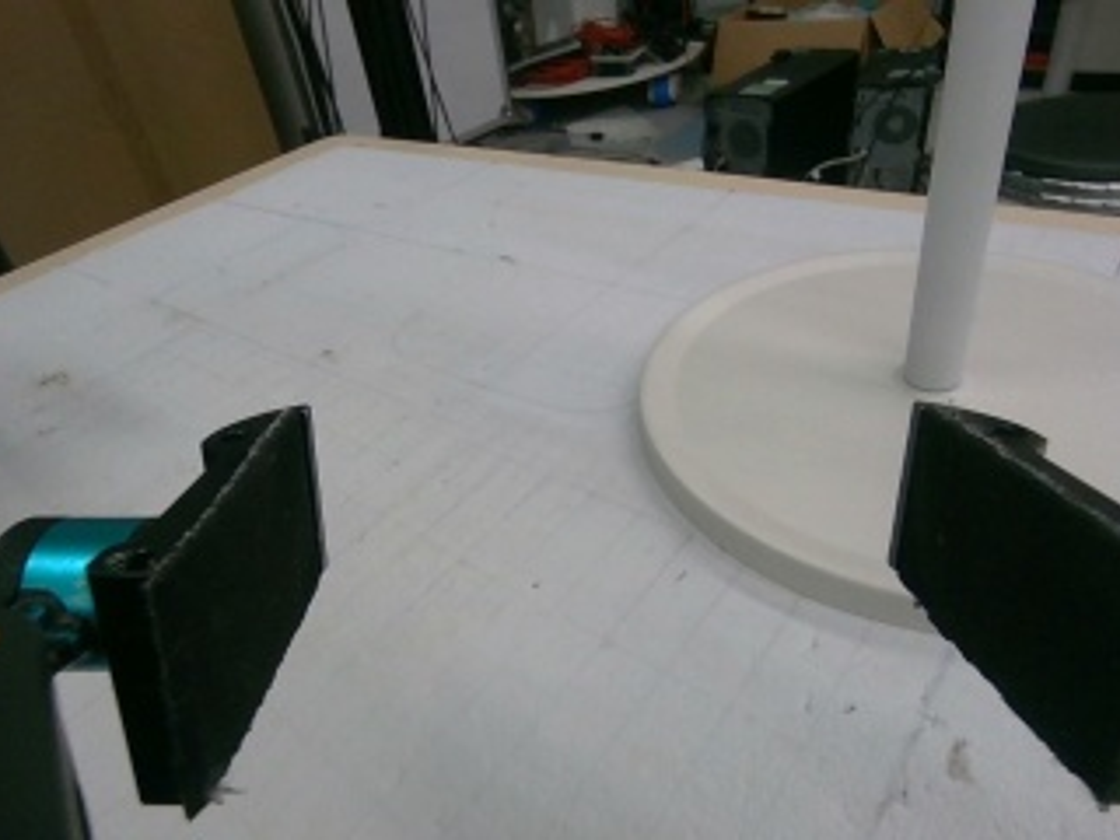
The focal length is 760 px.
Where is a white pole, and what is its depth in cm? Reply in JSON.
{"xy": [929, 365], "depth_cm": 26.2}
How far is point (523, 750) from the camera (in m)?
0.196
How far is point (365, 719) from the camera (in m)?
0.211
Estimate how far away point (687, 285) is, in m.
0.378
